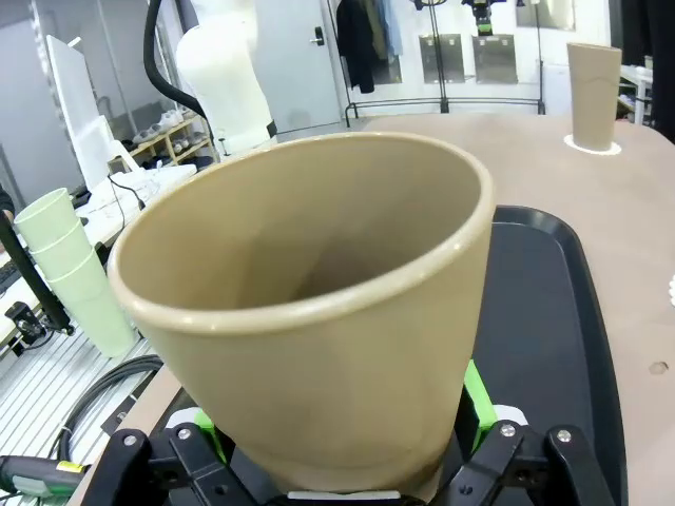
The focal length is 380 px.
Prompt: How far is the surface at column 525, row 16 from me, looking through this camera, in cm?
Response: 275.3 centimetres

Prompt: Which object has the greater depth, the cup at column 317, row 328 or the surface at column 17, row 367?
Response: The surface at column 17, row 367

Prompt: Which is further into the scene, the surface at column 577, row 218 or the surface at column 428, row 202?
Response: The surface at column 577, row 218

